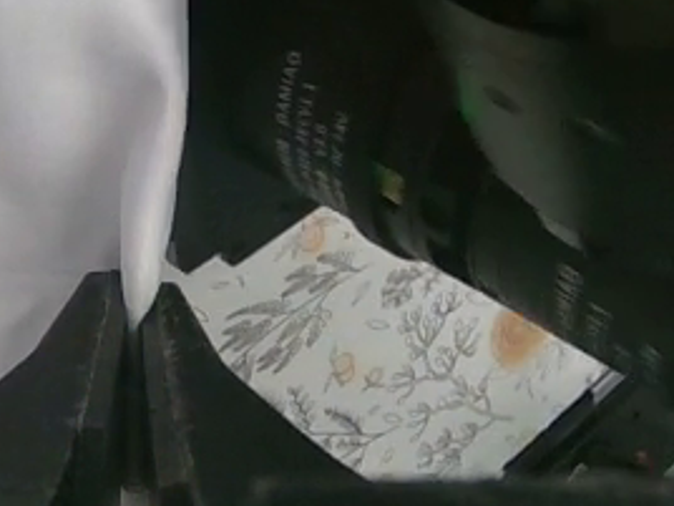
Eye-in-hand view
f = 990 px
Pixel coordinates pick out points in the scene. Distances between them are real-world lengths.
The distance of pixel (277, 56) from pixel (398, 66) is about 2.4 cm.
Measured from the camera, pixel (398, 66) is 15.7 cm away.
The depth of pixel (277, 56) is 17.0 cm.
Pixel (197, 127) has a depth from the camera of 18.8 cm.
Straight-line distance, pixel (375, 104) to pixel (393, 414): 29.6 cm.
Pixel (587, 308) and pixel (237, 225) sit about 8.5 cm from each other.
